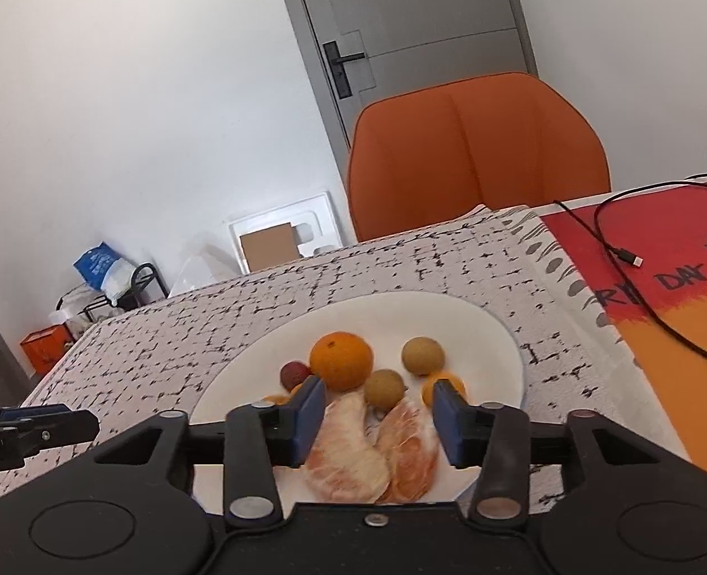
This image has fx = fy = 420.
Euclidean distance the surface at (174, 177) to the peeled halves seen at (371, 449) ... 1.80 meters.
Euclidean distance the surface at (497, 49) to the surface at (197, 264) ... 1.51 meters.
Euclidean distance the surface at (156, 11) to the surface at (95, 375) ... 1.67 meters.
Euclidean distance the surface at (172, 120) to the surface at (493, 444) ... 1.88 meters.
